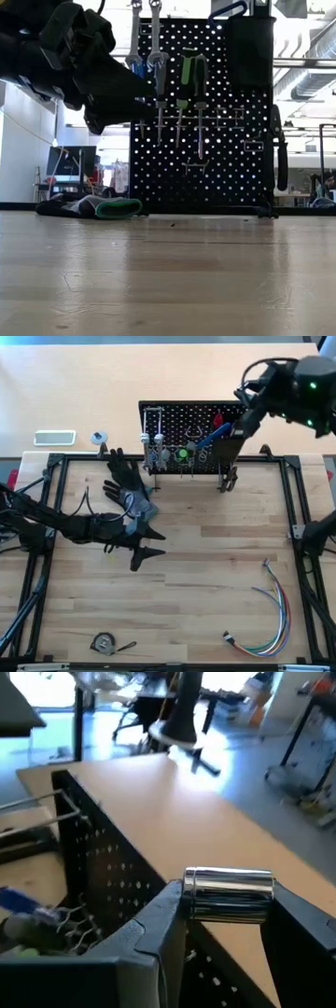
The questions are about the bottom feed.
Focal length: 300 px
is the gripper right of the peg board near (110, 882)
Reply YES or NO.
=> YES.
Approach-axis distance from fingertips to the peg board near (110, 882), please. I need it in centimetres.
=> 17.4 centimetres.
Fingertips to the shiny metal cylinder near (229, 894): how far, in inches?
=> 0.8 inches.
